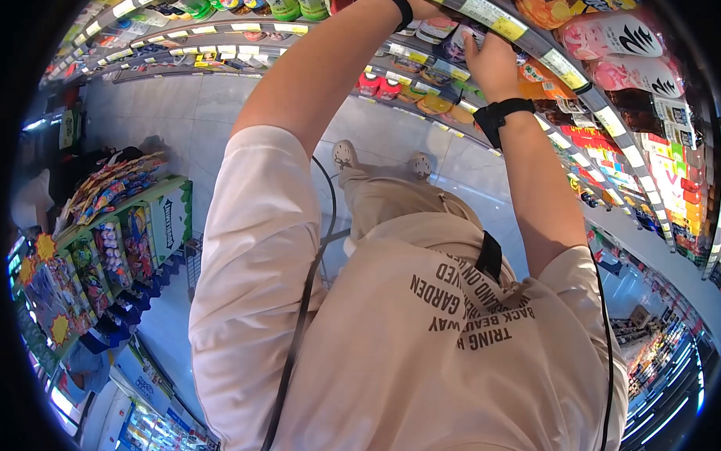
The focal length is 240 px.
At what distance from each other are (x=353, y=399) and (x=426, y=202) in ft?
1.505

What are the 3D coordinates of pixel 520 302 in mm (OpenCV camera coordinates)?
(218, 105, 263)

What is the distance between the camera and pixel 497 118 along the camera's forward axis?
0.878ft

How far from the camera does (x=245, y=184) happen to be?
16.1 centimetres

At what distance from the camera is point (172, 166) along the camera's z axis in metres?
1.266

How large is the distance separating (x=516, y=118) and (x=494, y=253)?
0.215 meters

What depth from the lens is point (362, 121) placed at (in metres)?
1.206

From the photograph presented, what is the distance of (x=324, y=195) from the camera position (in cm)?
136.7

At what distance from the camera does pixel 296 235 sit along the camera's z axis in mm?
181

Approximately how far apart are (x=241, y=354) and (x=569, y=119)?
689 mm

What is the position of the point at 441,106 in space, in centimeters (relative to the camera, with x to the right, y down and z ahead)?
(32.8, -50.1, 87.2)

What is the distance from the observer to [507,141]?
0.266 m

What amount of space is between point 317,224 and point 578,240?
316 millimetres

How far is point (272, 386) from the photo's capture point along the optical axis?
115 mm

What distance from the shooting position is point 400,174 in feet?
4.519

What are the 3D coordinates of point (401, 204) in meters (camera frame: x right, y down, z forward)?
(0.090, -0.045, 0.523)
